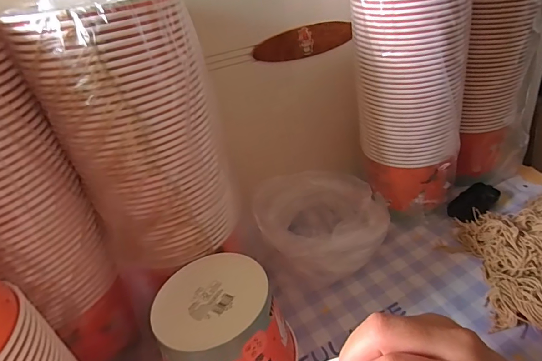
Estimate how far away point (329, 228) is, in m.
0.538
